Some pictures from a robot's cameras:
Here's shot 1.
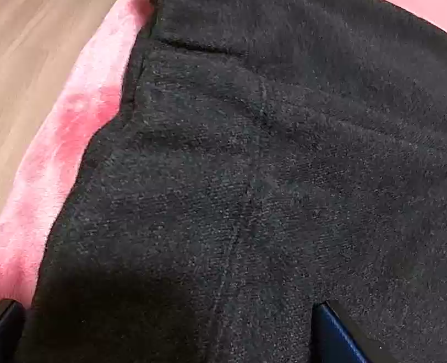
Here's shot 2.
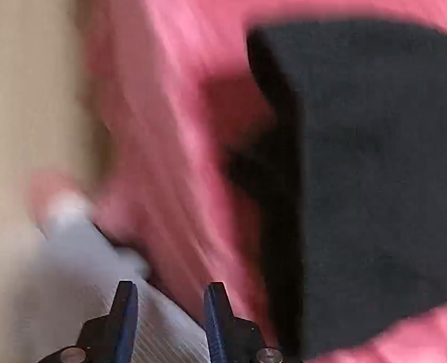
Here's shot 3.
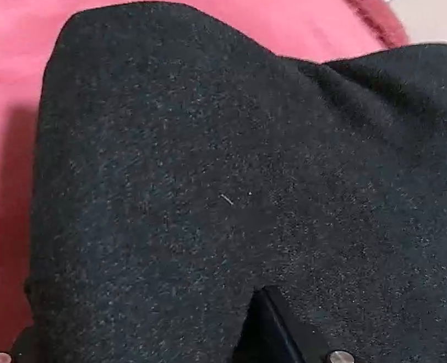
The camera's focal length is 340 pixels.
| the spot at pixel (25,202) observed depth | 15.9 cm |
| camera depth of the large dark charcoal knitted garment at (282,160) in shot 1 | 12.7 cm |
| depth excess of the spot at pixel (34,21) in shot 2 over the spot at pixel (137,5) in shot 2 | 49.6 cm |
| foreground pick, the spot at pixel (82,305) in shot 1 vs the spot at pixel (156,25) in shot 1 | the spot at pixel (82,305) in shot 1 |
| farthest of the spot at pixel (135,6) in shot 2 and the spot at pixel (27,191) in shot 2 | the spot at pixel (27,191) in shot 2 |
